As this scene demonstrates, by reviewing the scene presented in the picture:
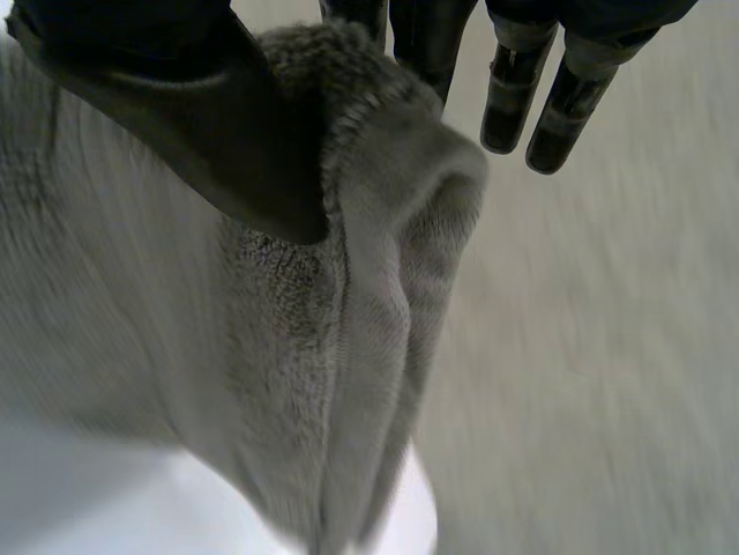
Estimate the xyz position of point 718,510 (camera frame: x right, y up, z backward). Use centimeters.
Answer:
(36.3, -24.3, -46.4)

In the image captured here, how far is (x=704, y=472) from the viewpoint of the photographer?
1.536ft

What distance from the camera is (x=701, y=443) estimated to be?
468 millimetres

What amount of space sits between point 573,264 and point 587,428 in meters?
0.18

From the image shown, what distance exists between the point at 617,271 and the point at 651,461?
20.8 cm

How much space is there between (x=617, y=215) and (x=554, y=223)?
63 millimetres

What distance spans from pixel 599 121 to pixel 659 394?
301 millimetres

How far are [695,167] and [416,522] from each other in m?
0.48

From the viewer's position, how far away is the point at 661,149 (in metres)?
0.47

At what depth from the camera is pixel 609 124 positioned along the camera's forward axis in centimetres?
49.0

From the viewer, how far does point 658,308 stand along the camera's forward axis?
47.9cm

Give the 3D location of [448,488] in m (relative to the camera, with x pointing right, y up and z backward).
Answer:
(0.104, -0.268, -0.565)

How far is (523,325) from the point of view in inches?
20.79

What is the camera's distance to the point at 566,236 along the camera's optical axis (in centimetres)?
50.9

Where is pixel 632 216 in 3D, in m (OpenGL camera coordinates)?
(0.286, 0.061, -0.485)

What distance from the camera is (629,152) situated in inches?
19.03

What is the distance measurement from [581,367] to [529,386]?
61mm

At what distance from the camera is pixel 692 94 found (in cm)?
46.2
